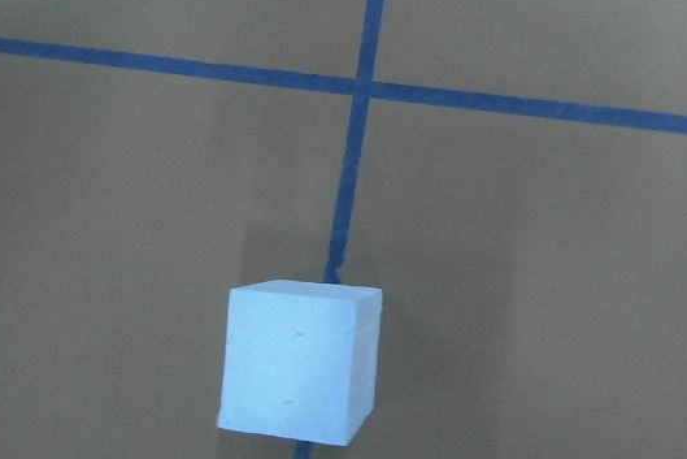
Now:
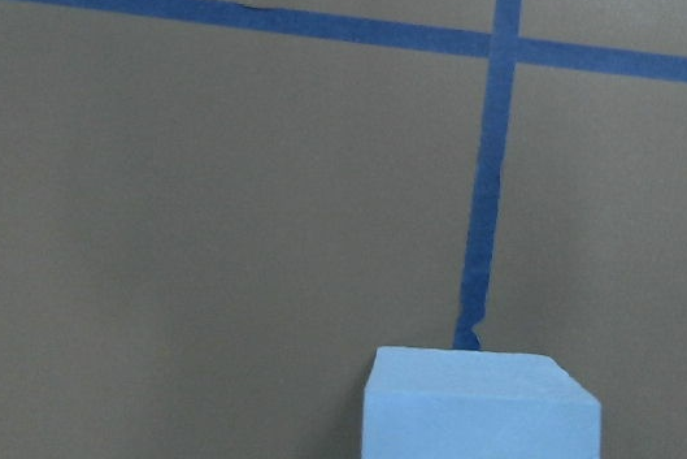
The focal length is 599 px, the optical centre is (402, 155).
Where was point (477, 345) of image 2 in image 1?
[338, 281]
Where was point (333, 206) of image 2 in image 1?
[252, 191]
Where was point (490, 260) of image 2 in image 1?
[348, 227]
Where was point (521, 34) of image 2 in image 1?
[374, 79]
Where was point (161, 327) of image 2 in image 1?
[148, 265]
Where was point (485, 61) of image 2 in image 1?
[350, 97]
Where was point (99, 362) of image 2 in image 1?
[112, 285]
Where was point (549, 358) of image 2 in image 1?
[376, 289]
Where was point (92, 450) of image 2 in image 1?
[107, 338]
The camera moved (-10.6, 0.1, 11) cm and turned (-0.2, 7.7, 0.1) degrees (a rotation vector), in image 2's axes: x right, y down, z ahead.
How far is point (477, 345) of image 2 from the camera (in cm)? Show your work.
In image 1: (338, 281)
Lens distortion: small
Corrected for the turn = (338, 281) rotated by (0.2, -7.7, -0.1) degrees = (255, 282)
Parallax in x = 255 - 477 = -222 px
Pixels from centre = 255 - 402 = -147 px
Depth = (focal length * move right - pixels from centre * move ahead) / parallax = (599 * (-10.6) - (-147) * 11) / (-222) = (-6349.4 - (-1617)) / (-222) = -4732.4 / (-222) = 21.3 cm
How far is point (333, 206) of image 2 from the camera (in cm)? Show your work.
In image 1: (252, 191)
Lens distortion: small
Corrected for the turn = (252, 191) rotated by (0.2, -7.7, -0.1) degrees = (163, 191)
Parallax in x = 163 - 333 = -170 px
Pixels from centre = 163 - 402 = -239 px
Depth = (focal length * move right - pixels from centre * move ahead) / parallax = (599 * (-10.6) - (-239) * 11) / (-170) = (-6349.4 - (-2629)) / (-170) = -3720.4 / (-170) = 21.9 cm
